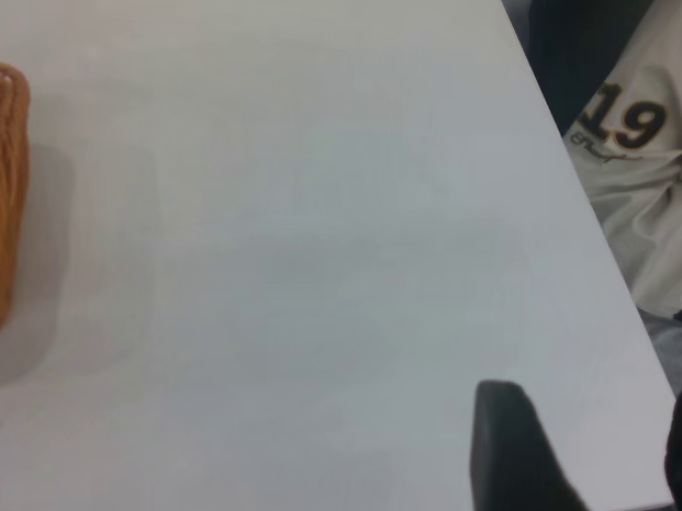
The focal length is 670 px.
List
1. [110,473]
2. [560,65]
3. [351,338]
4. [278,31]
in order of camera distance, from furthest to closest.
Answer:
[560,65], [278,31], [351,338], [110,473]

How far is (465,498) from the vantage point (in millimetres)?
409

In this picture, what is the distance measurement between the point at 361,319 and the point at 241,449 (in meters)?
0.121

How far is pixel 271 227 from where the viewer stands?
1.667 ft

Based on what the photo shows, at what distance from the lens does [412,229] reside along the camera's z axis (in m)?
0.516

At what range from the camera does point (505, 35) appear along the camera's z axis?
64.7 centimetres

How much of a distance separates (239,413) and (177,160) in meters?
0.220

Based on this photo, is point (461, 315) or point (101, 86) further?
point (101, 86)

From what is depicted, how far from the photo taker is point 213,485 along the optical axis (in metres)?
0.402

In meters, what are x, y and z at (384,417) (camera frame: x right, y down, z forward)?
(0.028, 0.105, 0.433)

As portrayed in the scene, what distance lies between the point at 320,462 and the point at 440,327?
12.8 centimetres

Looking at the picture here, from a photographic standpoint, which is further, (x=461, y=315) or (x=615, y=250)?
(x=615, y=250)

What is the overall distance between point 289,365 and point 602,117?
1.321 feet

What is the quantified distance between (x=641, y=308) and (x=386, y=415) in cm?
38.5

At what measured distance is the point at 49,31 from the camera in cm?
60.9

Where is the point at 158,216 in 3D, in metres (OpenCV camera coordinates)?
(-0.138, -0.030, 0.507)

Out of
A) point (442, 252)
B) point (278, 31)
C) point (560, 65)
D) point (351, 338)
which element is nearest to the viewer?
point (351, 338)

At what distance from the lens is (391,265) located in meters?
0.496

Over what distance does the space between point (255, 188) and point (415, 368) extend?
191 millimetres

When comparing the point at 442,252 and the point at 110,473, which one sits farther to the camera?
the point at 442,252

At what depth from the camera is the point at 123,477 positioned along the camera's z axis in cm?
40.1

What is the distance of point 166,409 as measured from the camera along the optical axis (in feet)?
1.395

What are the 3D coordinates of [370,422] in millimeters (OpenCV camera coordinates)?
(19, 108, 430)
